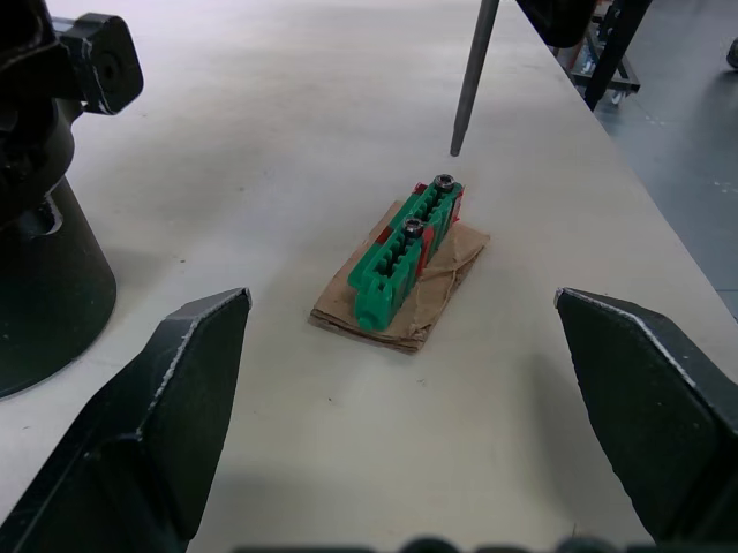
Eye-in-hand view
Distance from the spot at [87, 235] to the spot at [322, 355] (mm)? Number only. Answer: 58
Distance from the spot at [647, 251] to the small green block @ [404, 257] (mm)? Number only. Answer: 78
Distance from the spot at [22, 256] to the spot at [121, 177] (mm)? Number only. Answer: 72
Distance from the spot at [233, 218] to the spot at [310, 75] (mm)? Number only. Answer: 102
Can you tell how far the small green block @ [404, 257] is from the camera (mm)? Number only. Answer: 103
